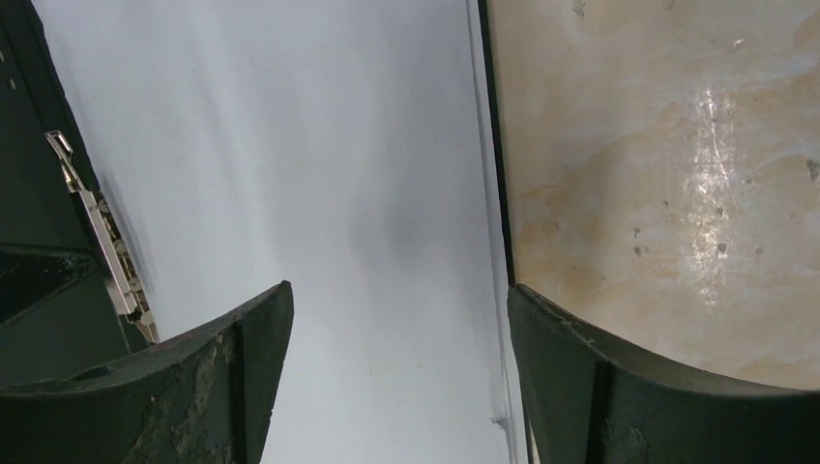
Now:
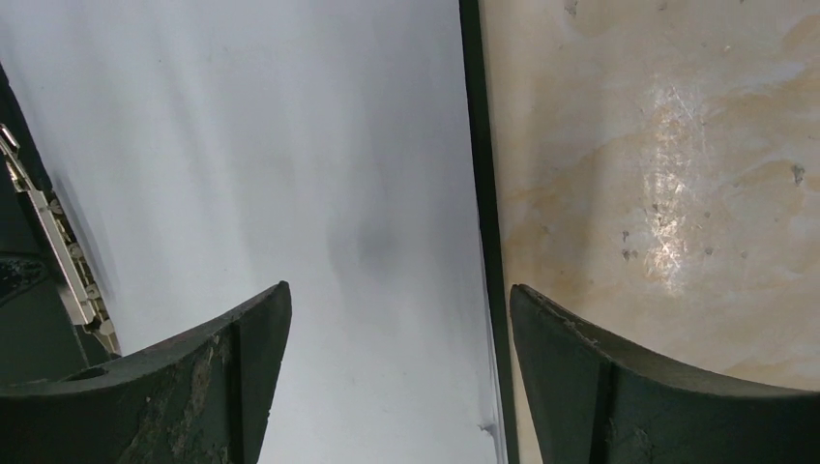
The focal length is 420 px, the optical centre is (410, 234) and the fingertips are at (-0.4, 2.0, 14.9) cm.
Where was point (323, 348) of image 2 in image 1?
[344, 338]
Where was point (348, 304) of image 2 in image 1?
[367, 296]
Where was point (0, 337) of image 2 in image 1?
[57, 324]
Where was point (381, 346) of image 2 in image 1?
[398, 337]
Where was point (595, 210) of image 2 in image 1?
[606, 206]
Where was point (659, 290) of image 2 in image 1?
[671, 287]
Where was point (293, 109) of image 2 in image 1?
[314, 114]
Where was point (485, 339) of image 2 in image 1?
[498, 333]
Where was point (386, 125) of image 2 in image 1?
[400, 127]
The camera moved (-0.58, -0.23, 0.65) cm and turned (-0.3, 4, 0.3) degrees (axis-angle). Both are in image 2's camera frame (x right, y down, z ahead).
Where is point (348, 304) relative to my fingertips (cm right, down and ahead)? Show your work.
In image 1: (367, 296)
Lens distortion: small
Without the rotation = (367, 296) rotated by (0.3, -4, -0.3) degrees = (337, 295)
Shift in x = 337 - 348 = -11 px
Pixels from centre = 337 - 410 = -73 px
Depth = (focal length * move right - pixels from centre * move ahead) / shift = (420 * (-0.58) - (-73) * 0.65) / (-11) = (-243.6 - (-47.45)) / (-11) = -196.15 / (-11) = 17.8 cm
Right of the camera = (x - centre x) * depth / focal length = (348 - 410) * 17.8 / 420 = -2.6 cm
Down from the camera = (y - centre y) * depth / focal length = (304 - 234) * 17.8 / 420 = 3.0 cm
From the fingertips = (right, down, depth) - fingertips = (-2.6, 3.0, 17.8) - (-0.4, 2.0, 14.9) = (-2.2, 1.0, 2.9) cm
Between the fingers? no
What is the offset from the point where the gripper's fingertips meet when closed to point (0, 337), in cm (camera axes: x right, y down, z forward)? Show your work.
In image 1: (57, 324)
Lens distortion: small
Without the rotation = (57, 324) rotated by (0.3, -4, -0.3) degrees = (5, 330)
Shift in y = 330 - 337 = -7 px, too small to triangulate
Depth by eye ~ 21.5 cm
Right of the camera ~ -21.3 cm
Down from the camera ~ 5.4 cm
From the fingertips = (right, down, depth) - fingertips = (-21.3, 5.4, 21.5) - (-0.4, 2.0, 14.9) = (-20.9, 3.4, 6.6) cm
Between the fingers? no
